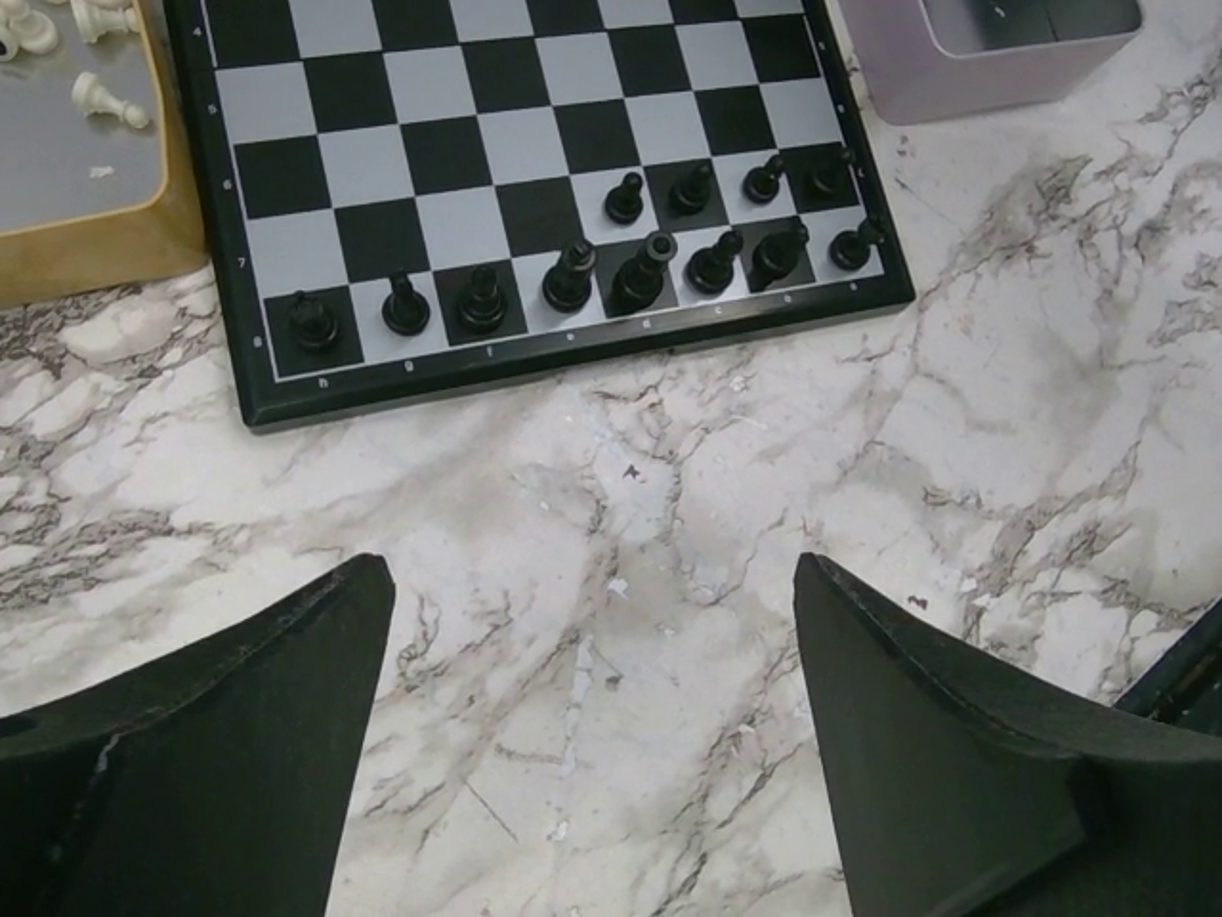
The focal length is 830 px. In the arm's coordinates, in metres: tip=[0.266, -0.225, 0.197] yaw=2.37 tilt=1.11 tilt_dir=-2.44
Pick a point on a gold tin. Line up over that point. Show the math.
Gold tin: pixel (23, 258)
Going straight down, the gripper lands at: (518, 619)
Error right in the picture ≈ -0.172 m
Error up in the picture ≈ 0.117 m
Picture right, in the arm's axes = (cos(yaw), sin(yaw)) = (cos(2.37), sin(2.37)) = (-0.717, 0.697)
Picture up, in the arm's axes = (-sin(yaw), cos(yaw)) = (-0.697, -0.717)
Move = error right · picture right + error up · picture up = -0.172 · (-0.717, 0.697) + 0.117 · (-0.697, -0.717) = (0.042, -0.204) m
New position = tip + move = (0.266, -0.225) + (0.042, -0.204) = (0.308, -0.429) m
Length of the move = √(0.042² + (-0.204)²) = 0.208 m
Already lined up (within 0.02 m)? 0.208 ≥ 0.02, so no
